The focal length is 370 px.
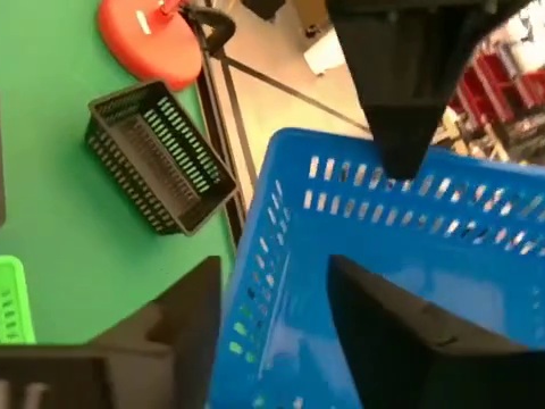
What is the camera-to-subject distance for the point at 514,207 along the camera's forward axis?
0.570ft

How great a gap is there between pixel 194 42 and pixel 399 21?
454mm

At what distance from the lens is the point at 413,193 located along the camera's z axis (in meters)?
0.178

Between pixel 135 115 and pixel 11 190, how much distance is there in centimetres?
16.8

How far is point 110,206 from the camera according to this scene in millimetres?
356

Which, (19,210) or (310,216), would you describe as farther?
(19,210)

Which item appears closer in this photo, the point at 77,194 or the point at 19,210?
the point at 19,210

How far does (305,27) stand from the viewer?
3.437m

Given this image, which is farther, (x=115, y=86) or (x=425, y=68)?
(x=115, y=86)

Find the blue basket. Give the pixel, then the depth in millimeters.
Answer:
(265, 273), 164 millimeters

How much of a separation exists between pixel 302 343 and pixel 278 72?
8.802ft

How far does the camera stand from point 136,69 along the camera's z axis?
43.9 cm

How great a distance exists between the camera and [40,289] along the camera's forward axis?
0.279 m

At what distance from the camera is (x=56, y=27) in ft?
1.249

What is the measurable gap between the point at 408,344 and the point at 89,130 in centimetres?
34.9

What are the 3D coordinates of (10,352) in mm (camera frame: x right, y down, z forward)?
(-25, 14, 33)

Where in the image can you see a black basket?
[158,170]

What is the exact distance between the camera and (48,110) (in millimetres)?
339

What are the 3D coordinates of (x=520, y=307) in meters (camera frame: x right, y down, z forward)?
(0.116, 0.048, 0.183)
